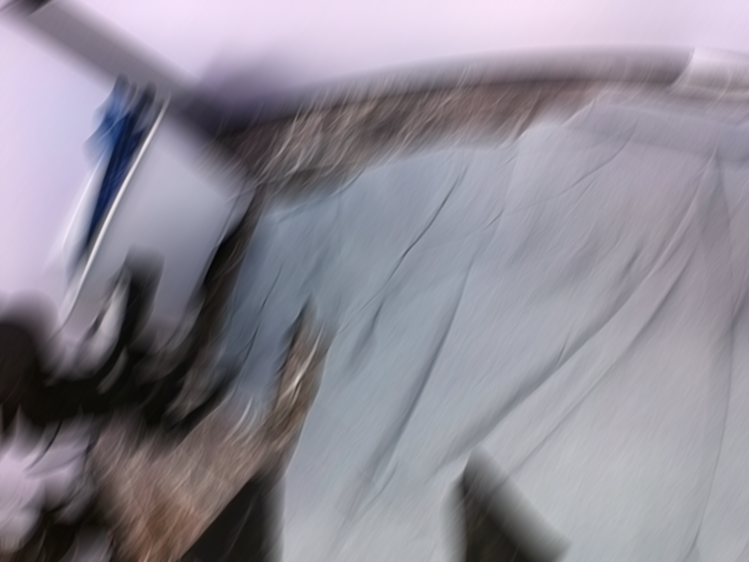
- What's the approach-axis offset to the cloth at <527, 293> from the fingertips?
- 16.0 centimetres
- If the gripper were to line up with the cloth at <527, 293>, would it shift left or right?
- right
